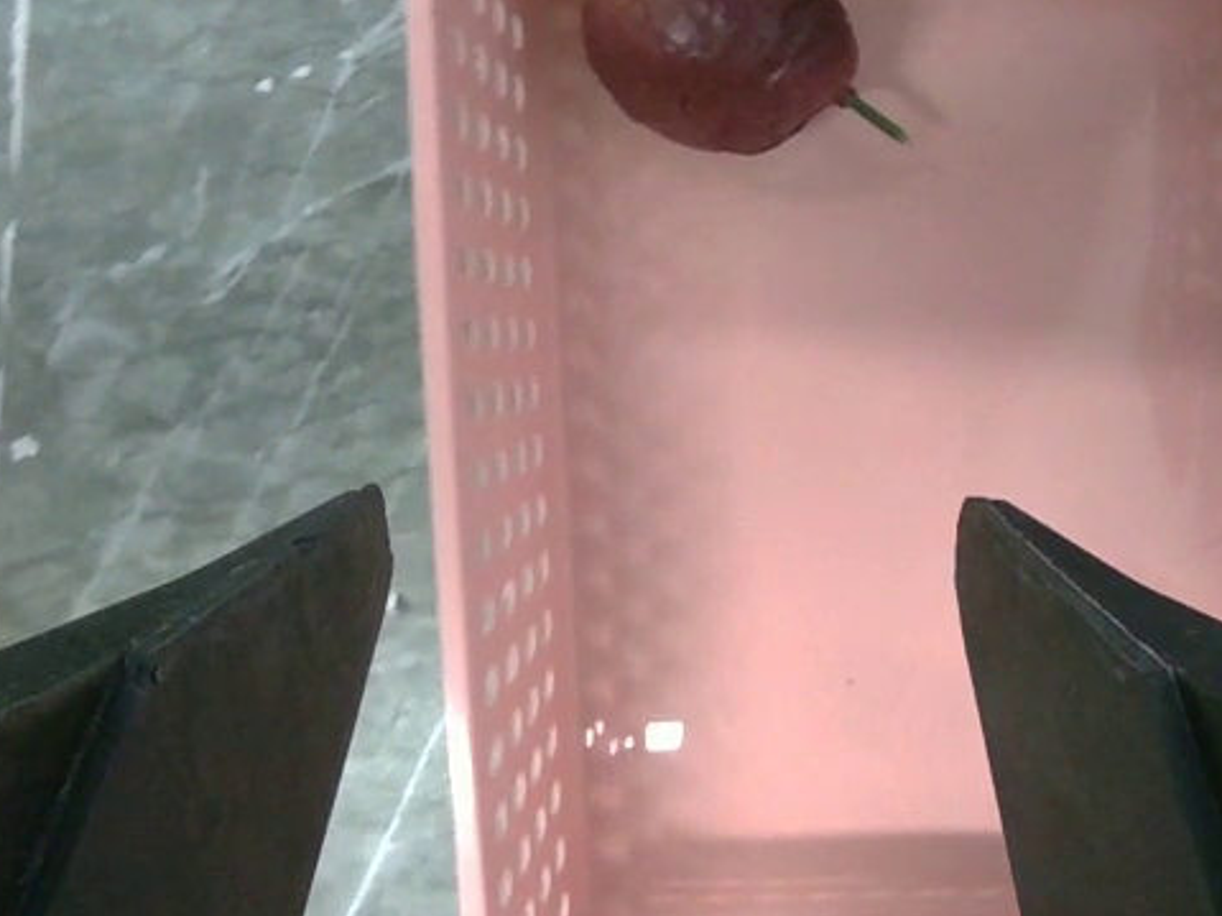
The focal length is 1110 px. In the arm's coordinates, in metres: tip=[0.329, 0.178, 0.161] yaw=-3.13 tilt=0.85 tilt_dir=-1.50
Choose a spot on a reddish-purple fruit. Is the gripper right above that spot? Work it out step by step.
Reddish-purple fruit: at (723, 54)
Going straight down, the gripper lands at: (735, 437)
Offset right in the picture ≈ 0.000 m
Offset up in the picture ≈ 0.088 m
Picture right, in the arm's axes = (cos(yaw), sin(yaw)) = (cos(-3.13), sin(-3.13)) = (-1.000, -0.012)
Picture up, in the arm's axes = (-sin(yaw), cos(yaw)) = (0.012, -1.000)
Move = offset right × picture right + offset up × picture up = 0.000 × (-1.000, -0.012) + 0.088 × (0.012, -1.000) = (0.001, -0.088) m
Target = tip + move = (0.329, 0.178) + (0.001, -0.088) = (0.330, 0.090) m
Length of the move = √(0.001² + (-0.088)²) = 0.088 m
Lined up (within 0.02 m)? 0.088 ≥ 0.02, so no
